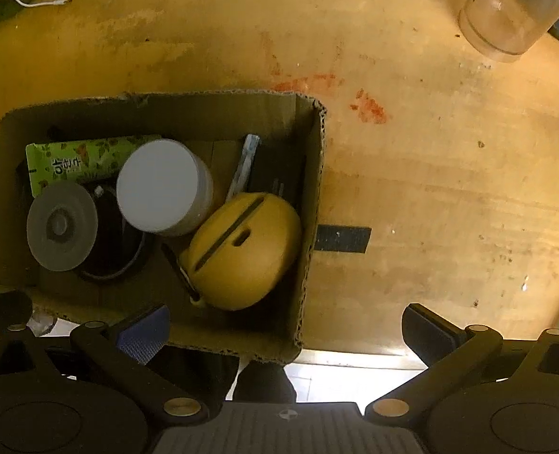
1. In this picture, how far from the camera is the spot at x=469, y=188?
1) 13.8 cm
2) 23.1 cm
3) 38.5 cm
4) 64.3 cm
2)
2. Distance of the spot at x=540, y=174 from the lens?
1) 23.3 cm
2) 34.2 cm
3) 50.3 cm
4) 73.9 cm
1)
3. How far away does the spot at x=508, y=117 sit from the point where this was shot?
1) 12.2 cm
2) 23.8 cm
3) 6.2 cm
2)
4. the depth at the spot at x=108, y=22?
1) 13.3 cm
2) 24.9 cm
2)
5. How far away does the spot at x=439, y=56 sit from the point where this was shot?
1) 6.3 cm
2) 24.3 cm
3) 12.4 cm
2)
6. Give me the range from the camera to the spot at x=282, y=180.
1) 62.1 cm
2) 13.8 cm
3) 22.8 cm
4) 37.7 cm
3)
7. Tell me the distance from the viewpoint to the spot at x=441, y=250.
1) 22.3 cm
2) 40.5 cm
1)
